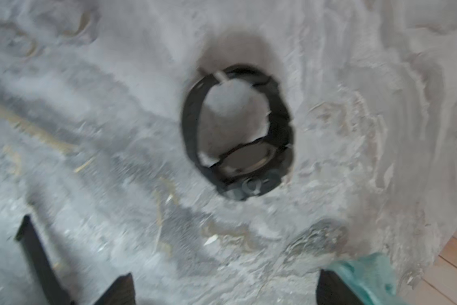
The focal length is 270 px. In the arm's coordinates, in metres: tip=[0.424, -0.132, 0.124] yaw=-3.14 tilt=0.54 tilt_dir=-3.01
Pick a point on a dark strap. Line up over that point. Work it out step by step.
Dark strap: at (264, 84)
Where the gripper would land: (145, 156)
Error right in the image ≈ 0.071 m
Error up in the image ≈ 0.041 m
Image right, in the arm's axes = (cos(yaw), sin(yaw)) = (cos(-3.14), sin(-3.14)) = (-1.000, -0.002)
Image up, in the arm's axes = (-sin(yaw), cos(yaw)) = (0.002, -1.000)
Move = error right * image right + error up * image up = 0.071 * (-1.000, -0.002) + 0.041 * (0.002, -1.000) = (-0.071, -0.041) m
New position = tip + move = (0.424, -0.132) + (-0.071, -0.041) = (0.353, -0.173) m
Length of the move = sqrt((-0.071)^2 + (-0.041)^2) = 0.082 m
Lined up already (within 0.02 m)? 0.082 >= 0.02, so no
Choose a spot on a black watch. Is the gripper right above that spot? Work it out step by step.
Black watch: at (256, 180)
Where the gripper would land: (145, 156)
Error right in the image ≈ 0.050 m
Error up in the image ≈ -0.005 m
Image right, in the arm's axes = (cos(yaw), sin(yaw)) = (cos(-3.14), sin(-3.14)) = (-1.000, -0.002)
Image up, in the arm's axes = (-sin(yaw), cos(yaw)) = (0.002, -1.000)
Move = error right * image right + error up * image up = 0.050 * (-1.000, -0.002) + (-0.005) * (0.002, -1.000) = (-0.050, 0.005) m
New position = tip + move = (0.424, -0.132) + (-0.050, 0.005) = (0.374, -0.127) m
Length of the move = sqrt((-0.050)^2 + 0.005^2) = 0.050 m
Lined up (within 0.02 m)? 0.050 >= 0.02, so no
